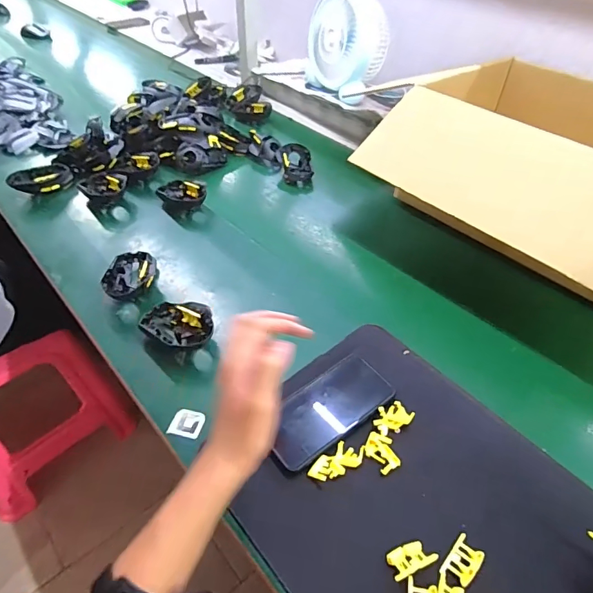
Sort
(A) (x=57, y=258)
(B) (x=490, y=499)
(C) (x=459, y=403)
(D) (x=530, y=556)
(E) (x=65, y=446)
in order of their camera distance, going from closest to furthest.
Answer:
(D) (x=530, y=556)
(B) (x=490, y=499)
(C) (x=459, y=403)
(A) (x=57, y=258)
(E) (x=65, y=446)

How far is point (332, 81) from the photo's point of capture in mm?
1091

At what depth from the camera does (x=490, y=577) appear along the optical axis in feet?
1.28

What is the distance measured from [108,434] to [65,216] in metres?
0.67

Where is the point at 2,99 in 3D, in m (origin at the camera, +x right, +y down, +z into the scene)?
(-0.770, -0.517, 1.176)

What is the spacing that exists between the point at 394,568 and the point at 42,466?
3.506 ft

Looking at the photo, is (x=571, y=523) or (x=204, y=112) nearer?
(x=571, y=523)

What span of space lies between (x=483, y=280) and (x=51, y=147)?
3.435 ft

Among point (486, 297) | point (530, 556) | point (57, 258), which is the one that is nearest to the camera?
point (530, 556)

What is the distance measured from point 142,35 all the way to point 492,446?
1878mm

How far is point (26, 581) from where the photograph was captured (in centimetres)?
104.0

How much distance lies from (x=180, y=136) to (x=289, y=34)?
822 millimetres

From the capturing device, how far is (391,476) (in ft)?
1.52

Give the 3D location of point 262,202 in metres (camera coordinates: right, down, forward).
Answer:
(-0.071, -0.199, 0.917)

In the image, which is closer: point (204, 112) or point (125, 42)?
point (204, 112)

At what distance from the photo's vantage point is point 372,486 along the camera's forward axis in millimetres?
456

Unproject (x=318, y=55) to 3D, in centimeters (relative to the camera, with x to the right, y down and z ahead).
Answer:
(5.7, -61.3, 110.4)

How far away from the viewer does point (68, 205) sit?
87.5 centimetres

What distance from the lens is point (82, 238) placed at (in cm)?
78.5

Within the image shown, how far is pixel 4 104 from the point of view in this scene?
3.775 ft

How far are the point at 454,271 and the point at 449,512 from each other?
0.66m

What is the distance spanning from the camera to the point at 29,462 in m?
1.12

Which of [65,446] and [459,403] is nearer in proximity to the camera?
[459,403]
